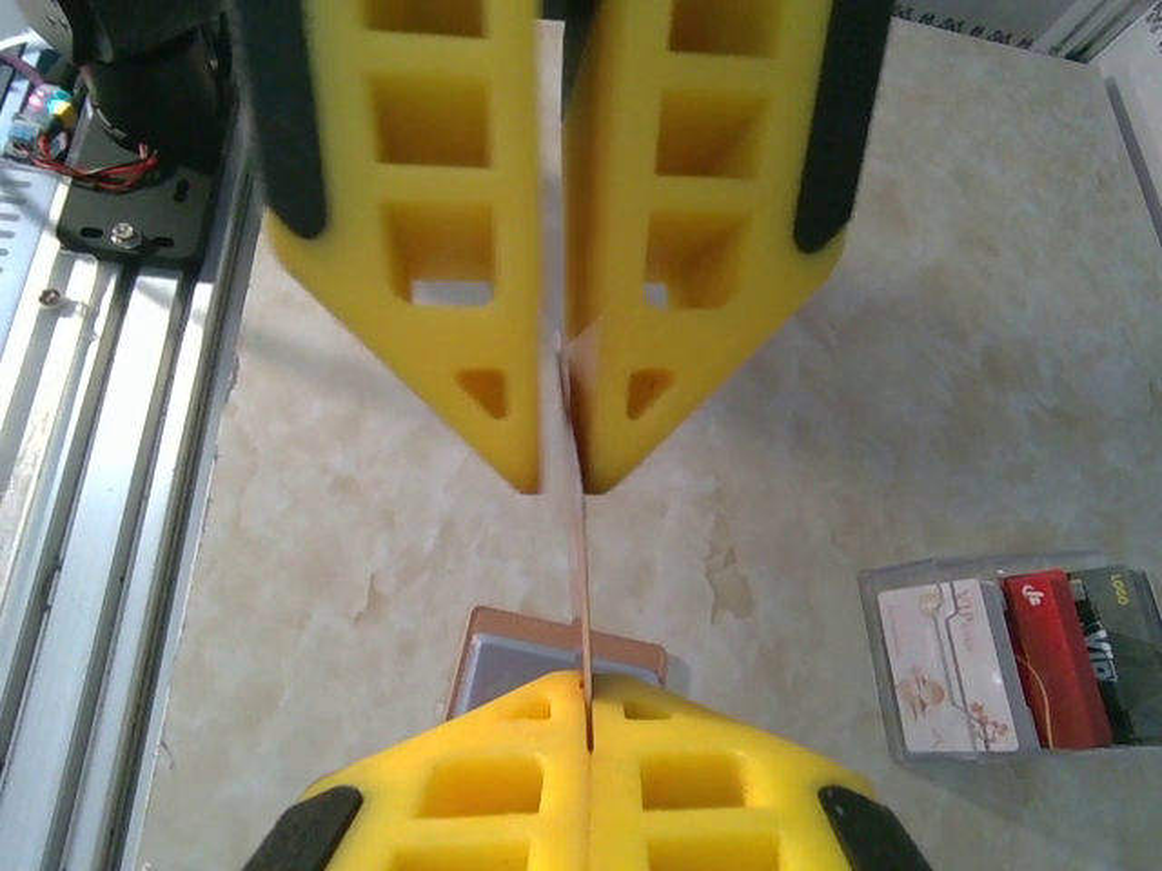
Q: I'm about to grab the reddish card near (1055, 666). How wide is it? No need to be exact. Say it as you would aloud.
A: three centimetres
Q: How much distance separates the camera from the reddish card near (1055, 666)? No need to be exact. Say it as you would aloud.
A: thirty-six centimetres
